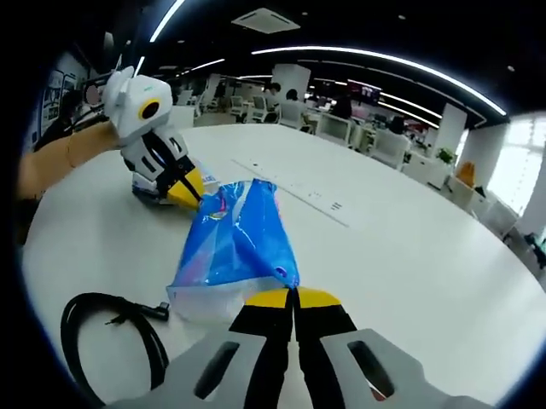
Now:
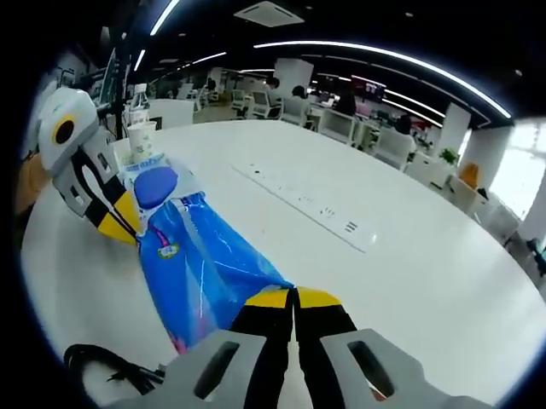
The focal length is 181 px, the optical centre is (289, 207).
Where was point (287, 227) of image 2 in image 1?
[282, 205]
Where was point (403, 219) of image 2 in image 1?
[390, 204]
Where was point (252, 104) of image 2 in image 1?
[251, 109]
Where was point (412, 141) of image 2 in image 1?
[408, 142]
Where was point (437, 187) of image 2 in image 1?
[435, 187]
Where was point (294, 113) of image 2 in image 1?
[292, 118]
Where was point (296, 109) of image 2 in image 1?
[293, 114]
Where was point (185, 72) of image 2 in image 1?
[184, 79]
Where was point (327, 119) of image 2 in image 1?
[324, 123]
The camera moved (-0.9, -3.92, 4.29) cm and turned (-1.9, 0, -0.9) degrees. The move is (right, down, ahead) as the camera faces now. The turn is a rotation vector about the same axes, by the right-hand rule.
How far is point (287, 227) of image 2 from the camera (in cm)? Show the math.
In image 1: (282, 205)
Lens distortion: small
With the camera's turn undone = (282, 205) rotated by (1.9, 0, 0.9) degrees = (282, 199)
Parallax in y = 199 - 227 = -28 px
Pixels from centre = 199 - 207 = -8 px
Depth = (focal length · move down - pixels from centre · move ahead) / parallax = (181 · (-3.92) - (-8) · 4.29) / (-28) = (-709.52 - (-34.32)) / (-28) = -675.2 / (-28) = 24.1 cm
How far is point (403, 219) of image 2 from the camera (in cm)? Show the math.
In image 1: (390, 204)
Lens distortion: too large to triangulate
Depth ≈ 32.4 cm
